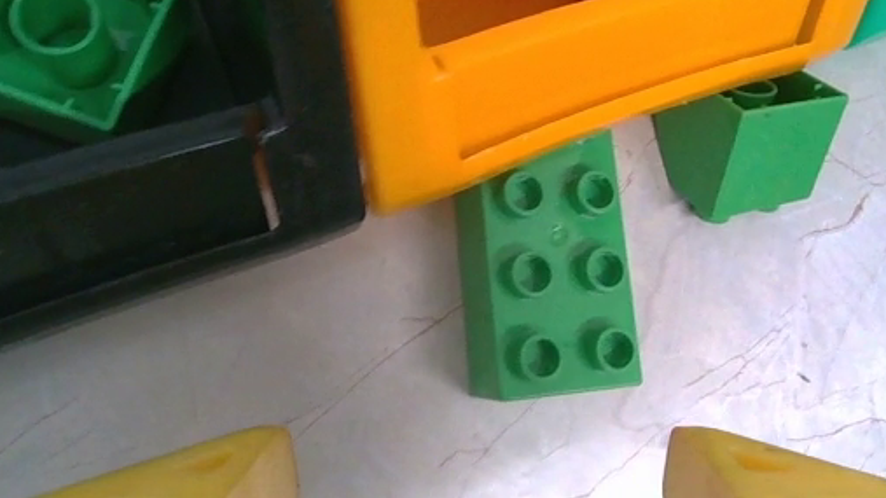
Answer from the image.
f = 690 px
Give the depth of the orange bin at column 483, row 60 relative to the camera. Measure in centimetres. Approximately 11.4 cm.
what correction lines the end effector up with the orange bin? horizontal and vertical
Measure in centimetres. Go 0.1 cm right and 4.4 cm up.
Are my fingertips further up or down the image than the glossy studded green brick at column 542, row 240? The fingertips are further down in the image.
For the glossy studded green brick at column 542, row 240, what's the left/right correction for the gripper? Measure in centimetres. My estimate is 1.3 cm right.
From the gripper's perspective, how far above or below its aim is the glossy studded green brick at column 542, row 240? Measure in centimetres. That's 0.4 cm up, gripper frame.
